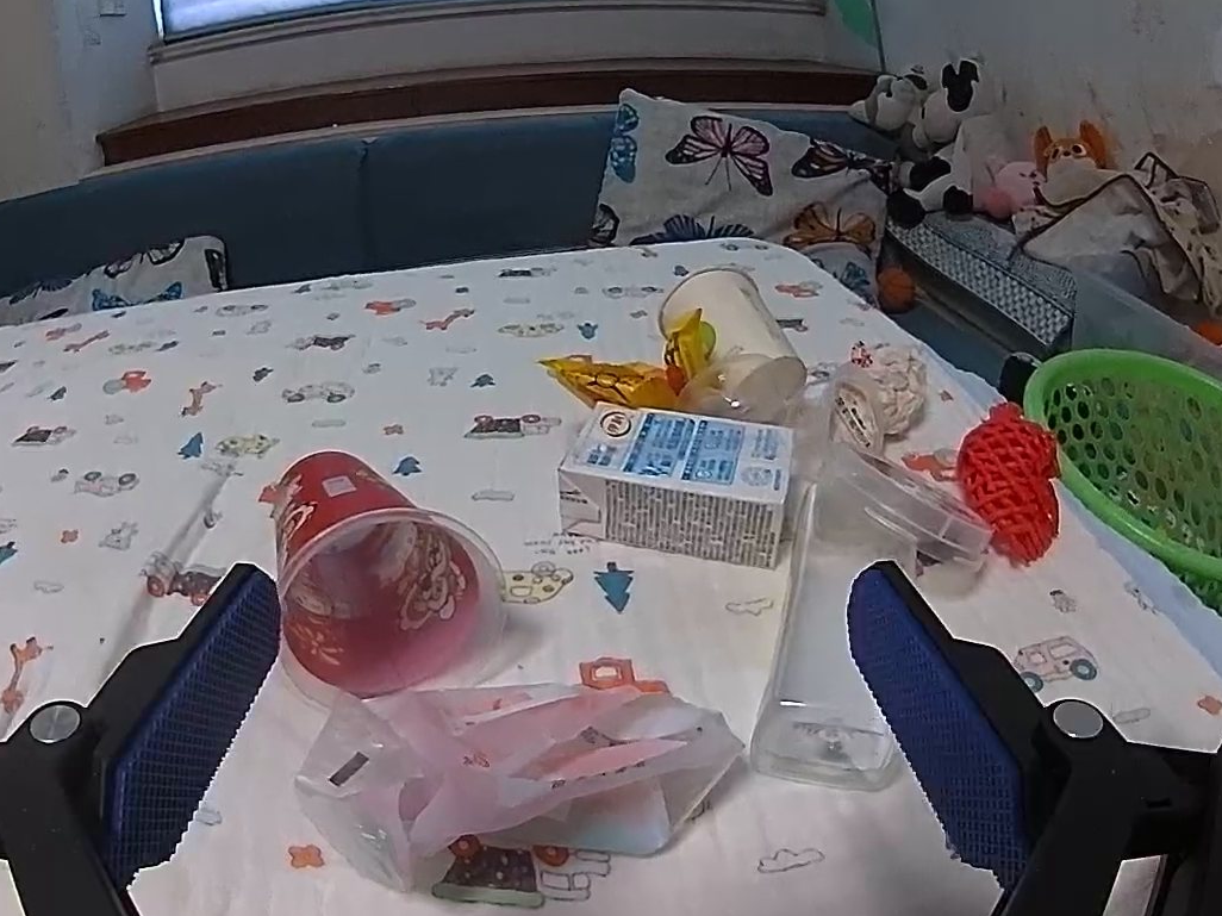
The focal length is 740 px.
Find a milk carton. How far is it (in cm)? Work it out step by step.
Location: (680, 487)
Opposite edges: (560, 468), (786, 500)
Apparent span = sqrt((786 - 560)**2 + (500 - 468)**2) = 228 px
Real span ~ 10.5 cm
Depth = focal length * real span / apparent span = 740 * 10.5 / 228 = 34.1 cm
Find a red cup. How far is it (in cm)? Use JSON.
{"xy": [382, 594], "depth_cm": 30.4}
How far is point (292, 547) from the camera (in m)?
0.25
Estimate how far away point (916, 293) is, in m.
1.36
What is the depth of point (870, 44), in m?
1.63
